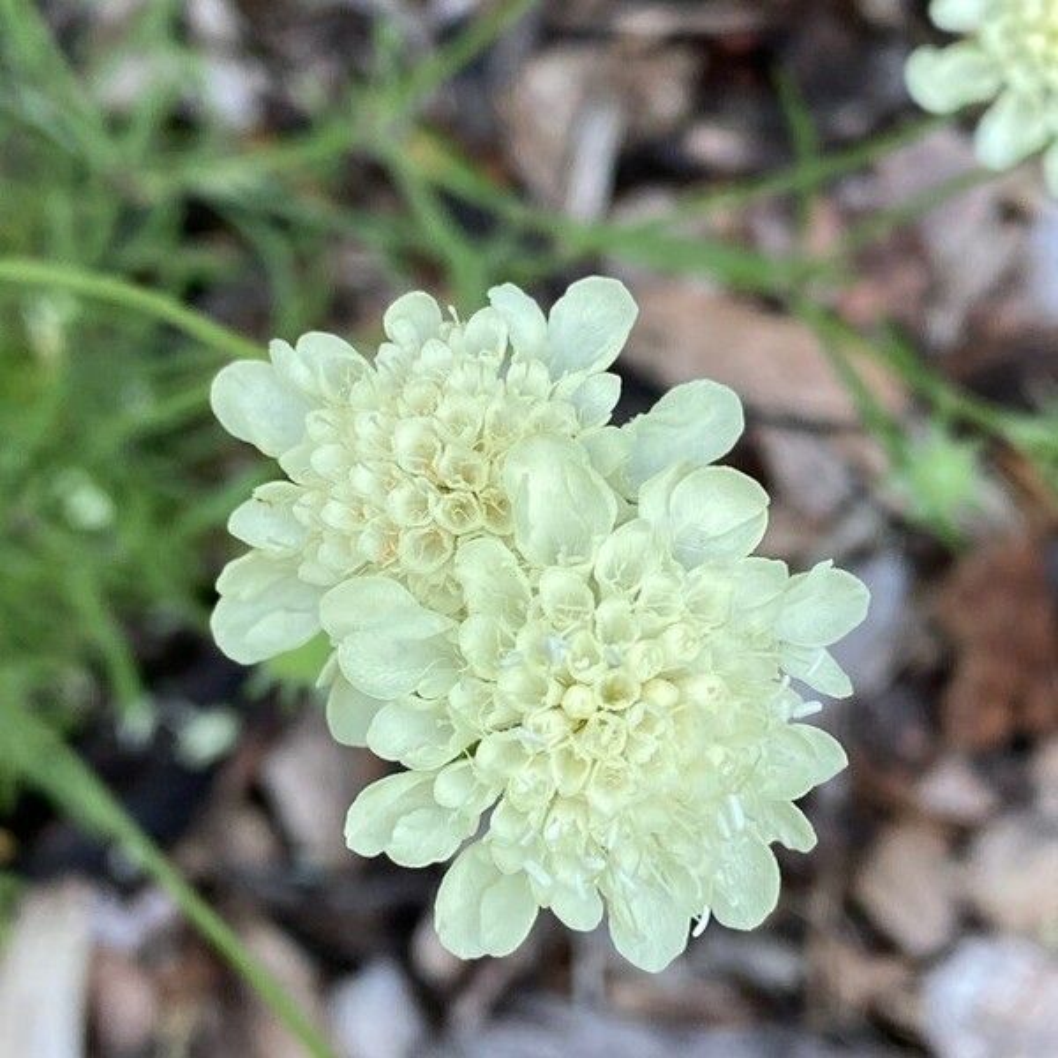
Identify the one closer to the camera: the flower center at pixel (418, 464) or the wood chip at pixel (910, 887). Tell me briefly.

The flower center, I think.

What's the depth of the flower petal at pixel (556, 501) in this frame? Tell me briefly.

About 15.1 cm from the camera.

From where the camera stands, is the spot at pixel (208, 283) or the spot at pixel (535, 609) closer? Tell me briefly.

The spot at pixel (535, 609), I think.

